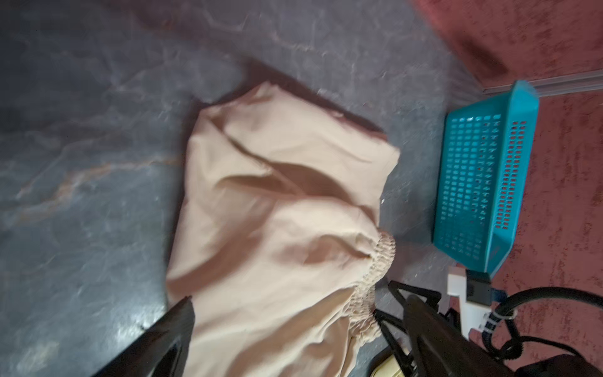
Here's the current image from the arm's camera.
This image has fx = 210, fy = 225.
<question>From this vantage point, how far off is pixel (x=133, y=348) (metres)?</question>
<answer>0.066 metres</answer>
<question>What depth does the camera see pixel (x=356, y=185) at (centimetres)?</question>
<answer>26.7 centimetres</answer>
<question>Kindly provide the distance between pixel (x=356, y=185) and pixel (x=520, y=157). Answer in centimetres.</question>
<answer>51.9 centimetres</answer>
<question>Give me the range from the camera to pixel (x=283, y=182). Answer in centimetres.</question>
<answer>19.6 centimetres</answer>
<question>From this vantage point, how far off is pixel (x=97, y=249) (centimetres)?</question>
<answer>14.1 centimetres</answer>
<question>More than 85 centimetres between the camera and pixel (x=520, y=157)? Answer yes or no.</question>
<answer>No</answer>
